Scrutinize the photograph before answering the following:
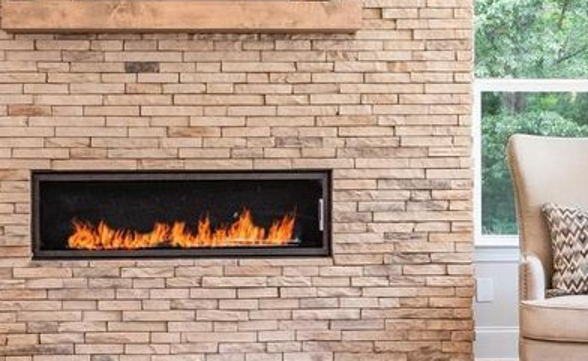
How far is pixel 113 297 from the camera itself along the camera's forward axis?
4179 millimetres

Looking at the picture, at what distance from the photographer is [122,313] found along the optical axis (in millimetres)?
4182

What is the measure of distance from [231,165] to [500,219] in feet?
5.07

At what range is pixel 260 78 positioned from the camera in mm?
4269

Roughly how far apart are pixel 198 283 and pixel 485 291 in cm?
152

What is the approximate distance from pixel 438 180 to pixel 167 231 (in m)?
1.20

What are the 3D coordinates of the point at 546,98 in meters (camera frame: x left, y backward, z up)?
(-1.26, -5.15, 0.42)

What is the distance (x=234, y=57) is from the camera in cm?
425

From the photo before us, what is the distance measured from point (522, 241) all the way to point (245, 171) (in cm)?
123

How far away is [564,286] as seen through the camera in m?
4.21

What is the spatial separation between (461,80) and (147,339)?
176 cm

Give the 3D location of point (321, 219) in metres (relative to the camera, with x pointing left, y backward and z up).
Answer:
(-0.11, -4.34, -0.17)

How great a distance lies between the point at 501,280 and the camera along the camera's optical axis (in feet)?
16.4

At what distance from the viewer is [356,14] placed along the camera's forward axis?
4.14m

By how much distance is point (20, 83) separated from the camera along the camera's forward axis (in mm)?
4118

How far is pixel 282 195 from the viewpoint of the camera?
433cm

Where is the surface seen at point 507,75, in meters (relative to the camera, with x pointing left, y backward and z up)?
(-1.06, -5.11, 0.53)

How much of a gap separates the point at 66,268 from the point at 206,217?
2.11 feet
